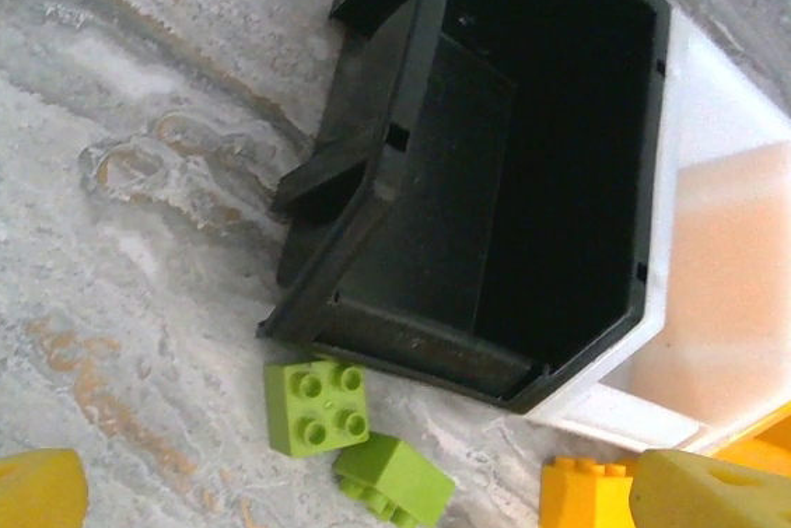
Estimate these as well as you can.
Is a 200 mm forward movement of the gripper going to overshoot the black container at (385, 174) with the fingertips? yep
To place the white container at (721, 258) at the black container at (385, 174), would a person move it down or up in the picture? up
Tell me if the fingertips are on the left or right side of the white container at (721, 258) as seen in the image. left
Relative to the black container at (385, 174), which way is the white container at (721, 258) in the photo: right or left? right
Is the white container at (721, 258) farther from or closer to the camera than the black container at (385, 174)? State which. farther
